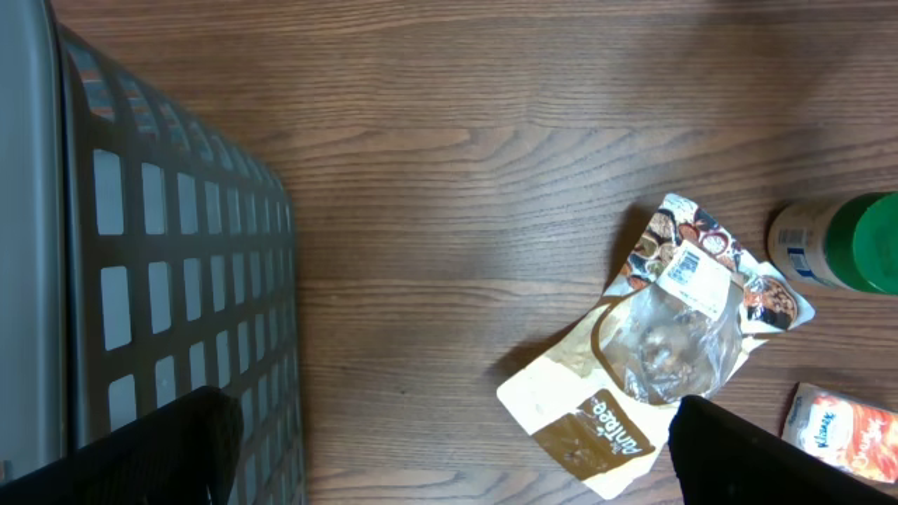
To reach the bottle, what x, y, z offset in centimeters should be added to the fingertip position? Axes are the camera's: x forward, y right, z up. (19.6, 24.9, 4.7)
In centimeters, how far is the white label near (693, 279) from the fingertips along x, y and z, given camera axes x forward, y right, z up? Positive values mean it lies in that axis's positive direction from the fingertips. (22.4, 17.2, 1.6)
